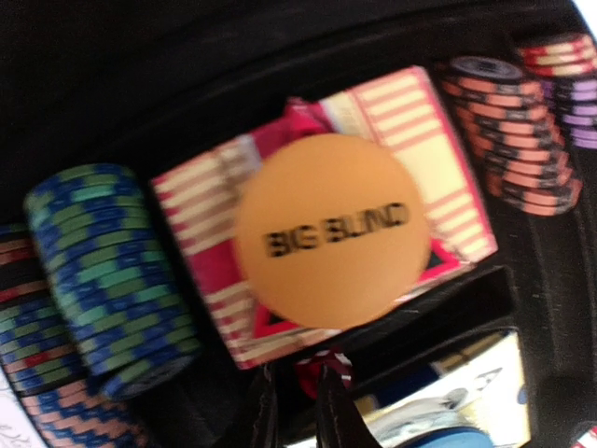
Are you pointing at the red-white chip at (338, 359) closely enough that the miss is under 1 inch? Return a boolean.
True
